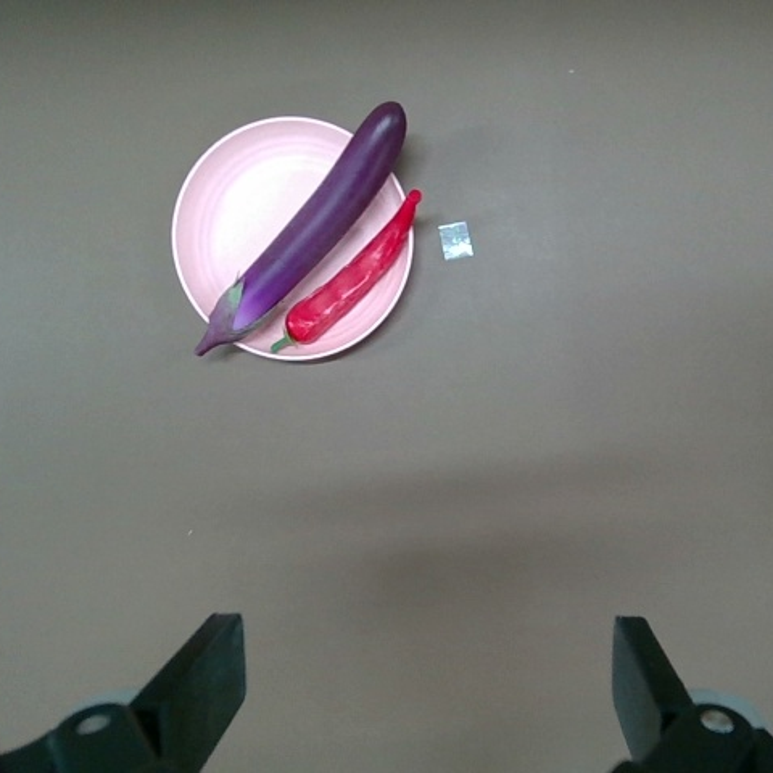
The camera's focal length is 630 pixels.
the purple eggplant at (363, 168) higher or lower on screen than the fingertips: higher
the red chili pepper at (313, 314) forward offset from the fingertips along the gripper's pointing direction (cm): 35.7
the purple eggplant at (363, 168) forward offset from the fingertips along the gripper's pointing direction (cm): 32.8
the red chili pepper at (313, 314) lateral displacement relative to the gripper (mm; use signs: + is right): -119
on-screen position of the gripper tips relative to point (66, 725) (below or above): above
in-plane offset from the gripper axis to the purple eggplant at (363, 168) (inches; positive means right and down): -2.8, -8.1
